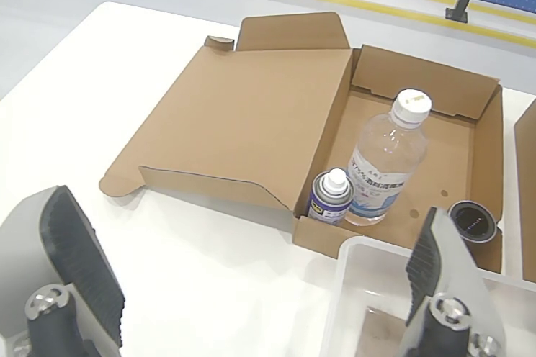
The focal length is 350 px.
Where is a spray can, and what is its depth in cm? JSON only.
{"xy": [331, 192], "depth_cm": 34.0}
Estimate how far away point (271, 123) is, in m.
0.46
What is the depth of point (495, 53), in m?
1.91
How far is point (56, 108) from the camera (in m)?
0.55
